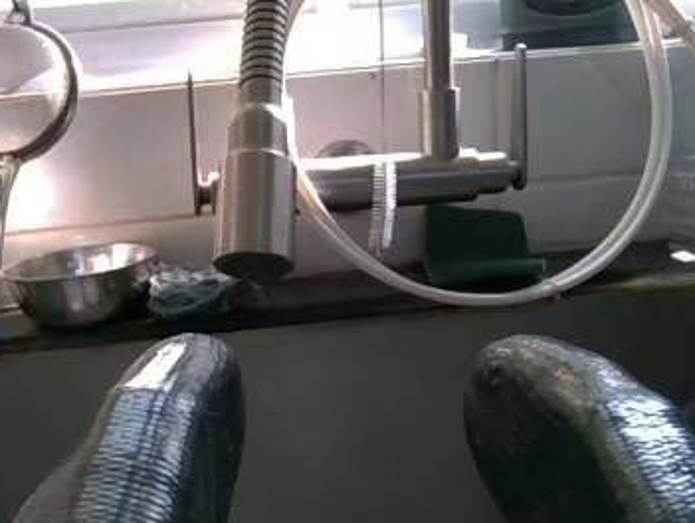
Measure the straight-line distance from the surface at (76, 313) to the surface at (264, 24). In cm, please. Answer: Straight line: 22.4 cm.
Measure the straight-line distance from the surface at (18, 20) to the surface at (436, 88). In cm, please. Answer: 22.4 cm or so.
At what distance from the camera does the surface at (264, 24) appear? In cm, please. Answer: Approximately 23.7 cm.
Please report the distance between the lens and the surface at (305, 466). In cm, please. Answer: The surface at (305, 466) sits about 43.5 cm away.
